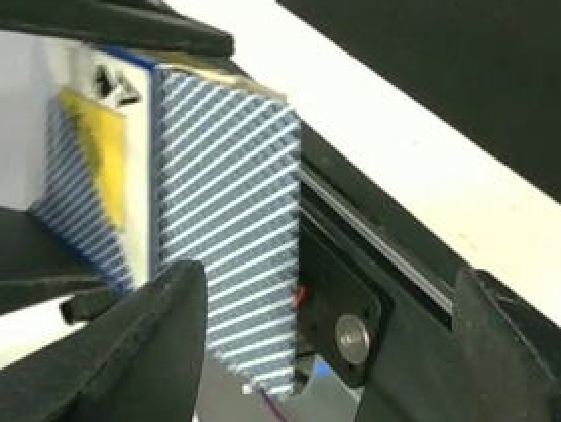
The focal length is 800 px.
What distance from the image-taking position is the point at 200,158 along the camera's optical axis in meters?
0.180

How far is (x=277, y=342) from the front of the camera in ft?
0.553

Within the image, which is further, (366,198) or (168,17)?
(366,198)

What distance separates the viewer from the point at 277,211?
0.539 feet

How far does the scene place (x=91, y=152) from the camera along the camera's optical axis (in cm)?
22.1

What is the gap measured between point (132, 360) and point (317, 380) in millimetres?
443

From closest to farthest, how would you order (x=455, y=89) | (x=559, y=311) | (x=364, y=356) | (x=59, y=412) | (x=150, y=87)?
1. (x=59, y=412)
2. (x=150, y=87)
3. (x=559, y=311)
4. (x=455, y=89)
5. (x=364, y=356)

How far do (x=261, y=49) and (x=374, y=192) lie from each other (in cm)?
14.3

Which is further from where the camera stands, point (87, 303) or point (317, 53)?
point (317, 53)

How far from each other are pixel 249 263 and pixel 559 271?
0.733ft

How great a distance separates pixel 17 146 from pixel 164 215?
0.565 meters

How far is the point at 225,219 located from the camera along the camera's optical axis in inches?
6.96

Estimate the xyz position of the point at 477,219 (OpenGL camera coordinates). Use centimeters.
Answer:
(9.8, -0.4, -39.0)

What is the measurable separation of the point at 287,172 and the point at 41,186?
4.82 inches

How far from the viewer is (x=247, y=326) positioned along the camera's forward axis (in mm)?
175

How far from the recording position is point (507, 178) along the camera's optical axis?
1.214 ft

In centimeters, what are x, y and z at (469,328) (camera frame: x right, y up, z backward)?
(3.1, -1.9, -12.8)

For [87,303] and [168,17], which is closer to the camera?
[168,17]

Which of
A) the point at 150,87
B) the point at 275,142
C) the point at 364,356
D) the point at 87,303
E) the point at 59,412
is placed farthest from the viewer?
the point at 364,356

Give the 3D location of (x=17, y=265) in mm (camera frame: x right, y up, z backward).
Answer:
(-74, -15, -230)

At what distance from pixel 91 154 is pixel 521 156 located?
215 millimetres

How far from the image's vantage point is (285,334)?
0.167 meters

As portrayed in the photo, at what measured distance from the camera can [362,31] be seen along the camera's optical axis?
446mm
